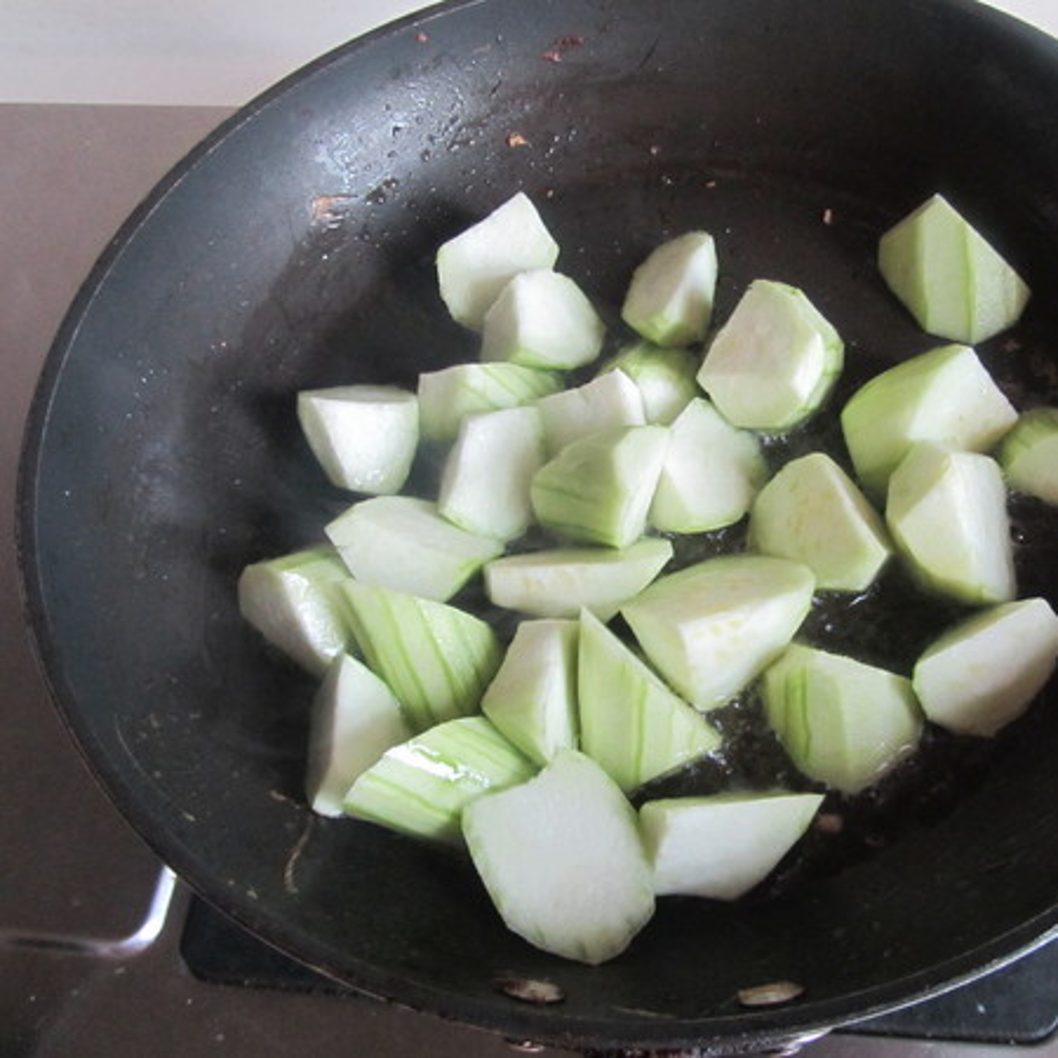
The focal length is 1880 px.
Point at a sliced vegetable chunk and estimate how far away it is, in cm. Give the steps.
Pixel: (563, 861)
Endpoints: (520, 786), (617, 953)
Span in the image = sqrt((617 - 520)**2 + (953 - 786)**2) = 193 px
Actual span ~ 4.4 cm
Distance = focal length * actual span / span in the image = 1880 * 4.4 / 193 = 42.9 cm
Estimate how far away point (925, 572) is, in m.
0.472
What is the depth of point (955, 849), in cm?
44.7
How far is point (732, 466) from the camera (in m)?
0.493
